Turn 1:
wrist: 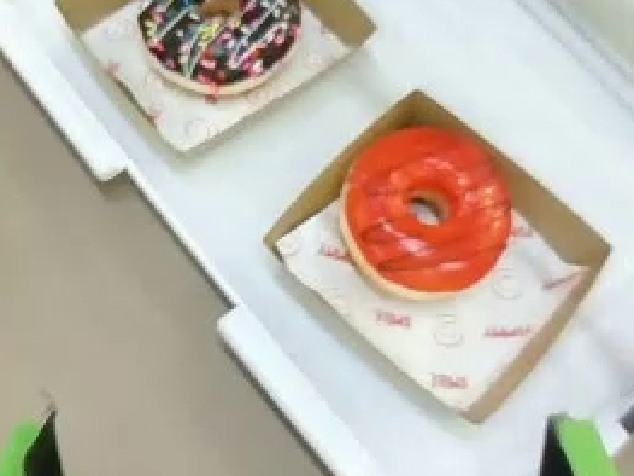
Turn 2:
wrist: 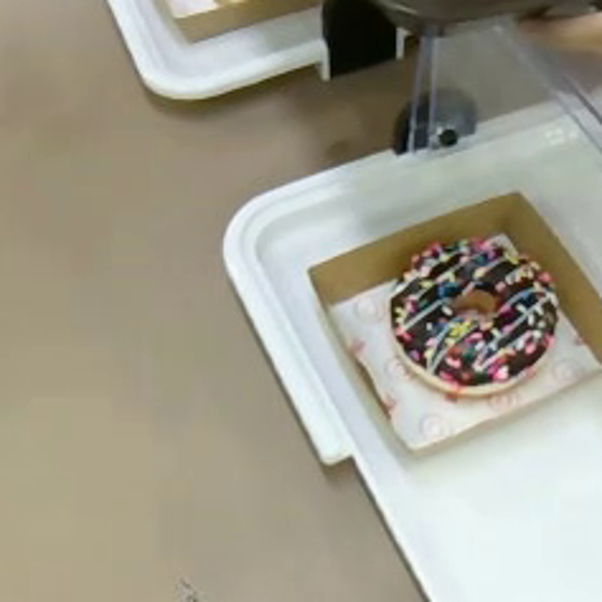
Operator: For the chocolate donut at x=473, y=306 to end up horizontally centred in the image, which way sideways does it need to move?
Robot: left
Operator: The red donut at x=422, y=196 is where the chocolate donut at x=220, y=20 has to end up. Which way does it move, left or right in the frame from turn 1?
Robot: right
